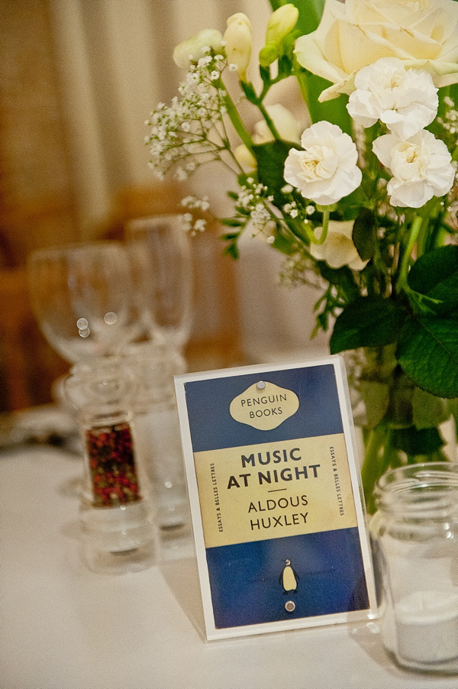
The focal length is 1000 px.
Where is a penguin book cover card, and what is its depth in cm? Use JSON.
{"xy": [275, 498], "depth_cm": 57.5}
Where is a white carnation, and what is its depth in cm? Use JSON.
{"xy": [394, 97], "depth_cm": 52.6}
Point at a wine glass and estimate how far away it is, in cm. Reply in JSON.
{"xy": [162, 276], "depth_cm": 96.1}
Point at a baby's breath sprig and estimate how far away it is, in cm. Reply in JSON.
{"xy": [192, 122], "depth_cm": 63.3}
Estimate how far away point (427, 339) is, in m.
0.566
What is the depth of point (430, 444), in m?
0.611
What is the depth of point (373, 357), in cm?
61.8
